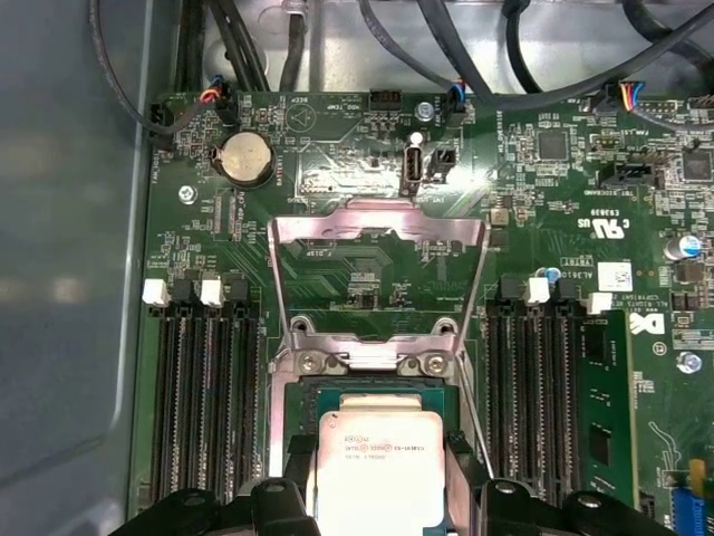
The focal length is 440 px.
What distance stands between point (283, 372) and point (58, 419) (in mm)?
71

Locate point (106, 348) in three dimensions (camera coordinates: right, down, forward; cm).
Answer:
(-8.7, 2.7, 15.3)

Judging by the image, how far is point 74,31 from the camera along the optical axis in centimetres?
13.4

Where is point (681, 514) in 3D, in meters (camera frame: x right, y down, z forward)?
(0.118, 0.087, 0.158)

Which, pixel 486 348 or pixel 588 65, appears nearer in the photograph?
pixel 486 348

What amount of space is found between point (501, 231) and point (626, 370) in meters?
0.065

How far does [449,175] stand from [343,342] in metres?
0.078

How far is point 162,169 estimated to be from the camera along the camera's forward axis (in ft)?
0.584

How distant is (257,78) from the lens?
194 mm

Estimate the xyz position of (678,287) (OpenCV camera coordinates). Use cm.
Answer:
(12.6, 0.6, 17.1)

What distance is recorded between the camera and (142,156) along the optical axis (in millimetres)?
174

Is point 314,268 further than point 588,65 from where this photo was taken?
No

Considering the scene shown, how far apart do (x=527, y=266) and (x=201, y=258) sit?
0.417 feet

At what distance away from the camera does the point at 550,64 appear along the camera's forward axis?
196 millimetres

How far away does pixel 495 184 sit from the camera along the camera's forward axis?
0.579 feet

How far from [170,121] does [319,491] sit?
0.492 feet

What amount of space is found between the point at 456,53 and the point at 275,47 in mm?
98

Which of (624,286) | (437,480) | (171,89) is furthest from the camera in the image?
(171,89)

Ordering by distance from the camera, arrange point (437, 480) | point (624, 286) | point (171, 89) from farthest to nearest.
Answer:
point (171, 89), point (624, 286), point (437, 480)

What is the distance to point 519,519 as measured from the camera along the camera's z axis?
0.304 feet

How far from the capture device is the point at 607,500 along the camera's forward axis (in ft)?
0.332

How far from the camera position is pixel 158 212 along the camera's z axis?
0.577ft

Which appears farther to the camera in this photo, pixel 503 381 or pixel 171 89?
pixel 171 89
